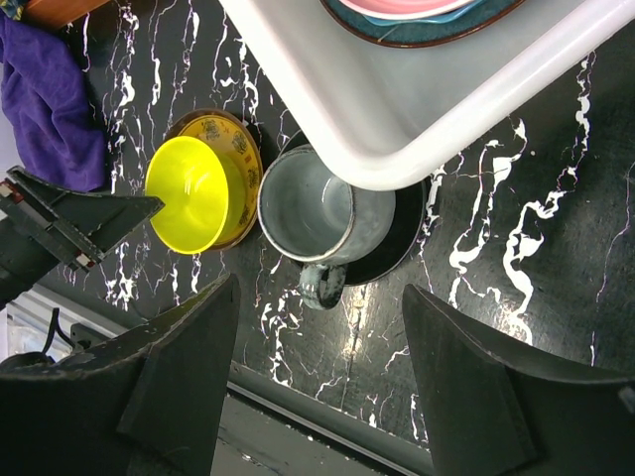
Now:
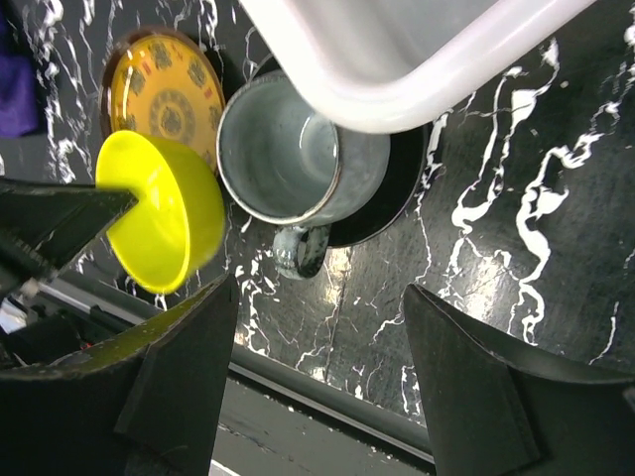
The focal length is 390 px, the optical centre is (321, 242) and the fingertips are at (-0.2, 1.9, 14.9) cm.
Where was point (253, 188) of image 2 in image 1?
[284, 234]
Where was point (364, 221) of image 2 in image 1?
[375, 263]
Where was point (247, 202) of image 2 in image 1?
[279, 244]
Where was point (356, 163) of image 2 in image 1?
[367, 213]
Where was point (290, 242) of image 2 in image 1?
[313, 277]
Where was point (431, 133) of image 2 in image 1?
[429, 190]
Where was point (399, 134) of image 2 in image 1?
[402, 190]
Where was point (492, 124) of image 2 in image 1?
[478, 183]
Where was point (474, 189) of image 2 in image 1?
[467, 236]
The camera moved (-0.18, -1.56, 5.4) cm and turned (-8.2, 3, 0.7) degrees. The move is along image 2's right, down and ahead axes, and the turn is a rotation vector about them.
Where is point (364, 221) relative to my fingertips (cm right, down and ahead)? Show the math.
Same point in image 1: (375, 263)
Lens distortion: small, but there's too little parallax to triangulate reliably
Estimated depth ≈ 27.5 cm
Right of the camera = (x - centre x) × depth / focal length = (364 - 321) × 27.5 / 390 = 3.0 cm
Down from the camera = (y - centre y) × depth / focal length = (221 - 242) × 27.5 / 390 = -1.5 cm
Offset = (right, down, depth) - fingertips = (3.0, -1.5, 27.5) - (-0.2, 1.9, 14.9) = (3.2, -3.4, 12.6) cm
Between the fingers? no
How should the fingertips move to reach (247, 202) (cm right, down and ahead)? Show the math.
Same point in image 1: (279, 244)
Lens distortion: small
With the camera's turn undone = (279, 244) rotated by (8.2, -3, -0.7) degrees = (257, 188)
Parallax in y = 188 - 202 = -14 px
Pixels from centre = 188 - 242 = -54 px
Depth = (focal length × move down - pixels from centre × move ahead) / parallax = (390 × (-1.56) - (-54) × 5.4) / (-14) = (-608.4 - (-291.6)) / (-14) = -316.8 / (-14) = 22.6 cm
Right of the camera = (x - centre x) × depth / focal length = (247 - 321) × 22.6 / 390 = -4.3 cm
Down from the camera = (y - centre y) × depth / focal length = (202 - 242) × 22.6 / 390 = -2.3 cm
Offset = (right, down, depth) - fingertips = (-4.3, -2.3, 22.6) - (-0.2, 1.9, 14.9) = (-4.1, -4.2, 7.7) cm
Between the fingers? no
